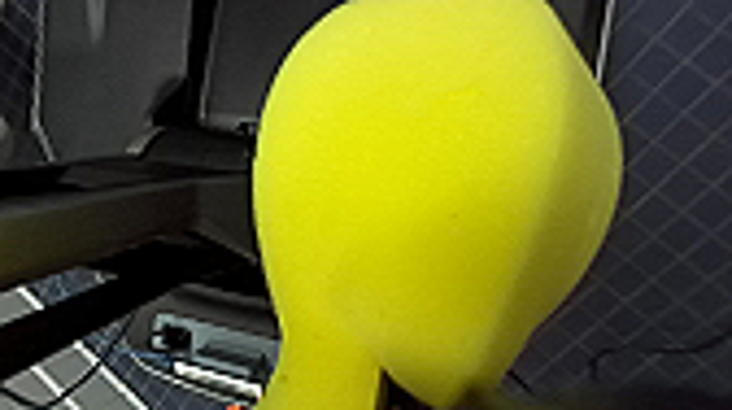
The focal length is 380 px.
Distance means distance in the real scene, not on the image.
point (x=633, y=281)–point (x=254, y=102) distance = 652 millimetres
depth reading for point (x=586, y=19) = 332 millimetres
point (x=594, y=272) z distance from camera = 634 millimetres
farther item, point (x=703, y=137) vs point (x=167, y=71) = point (x=703, y=137)
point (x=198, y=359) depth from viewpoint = 417 millimetres
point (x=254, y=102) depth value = 446 millimetres
